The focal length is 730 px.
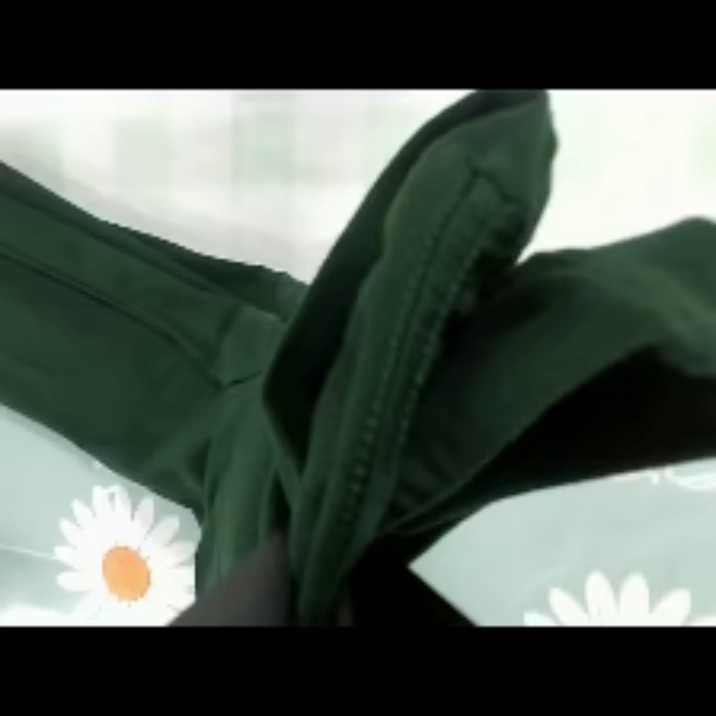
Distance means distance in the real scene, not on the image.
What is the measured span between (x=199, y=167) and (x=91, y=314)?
114 mm

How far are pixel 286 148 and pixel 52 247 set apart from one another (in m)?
0.164

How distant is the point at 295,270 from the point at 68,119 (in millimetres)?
180

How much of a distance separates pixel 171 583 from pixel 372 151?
0.979 ft

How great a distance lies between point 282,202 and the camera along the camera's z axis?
42.3 centimetres

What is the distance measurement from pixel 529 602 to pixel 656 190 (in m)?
0.226

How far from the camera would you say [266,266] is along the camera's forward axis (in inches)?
17.04

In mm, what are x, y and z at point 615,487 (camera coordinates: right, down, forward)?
(160, 47, 385)

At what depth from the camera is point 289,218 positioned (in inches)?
16.66

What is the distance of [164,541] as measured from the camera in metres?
0.483

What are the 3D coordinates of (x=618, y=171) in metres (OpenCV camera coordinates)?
(0.149, -0.110, 0.356)

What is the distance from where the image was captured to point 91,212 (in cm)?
47.2

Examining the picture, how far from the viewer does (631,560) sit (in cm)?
38.8

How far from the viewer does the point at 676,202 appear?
35.0 centimetres

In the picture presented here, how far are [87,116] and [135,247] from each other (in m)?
0.088

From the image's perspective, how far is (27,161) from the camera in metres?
0.480

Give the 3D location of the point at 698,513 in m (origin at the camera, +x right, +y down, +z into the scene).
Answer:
(0.196, 0.058, 0.372)

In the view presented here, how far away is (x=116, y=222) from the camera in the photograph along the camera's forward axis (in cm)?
46.7
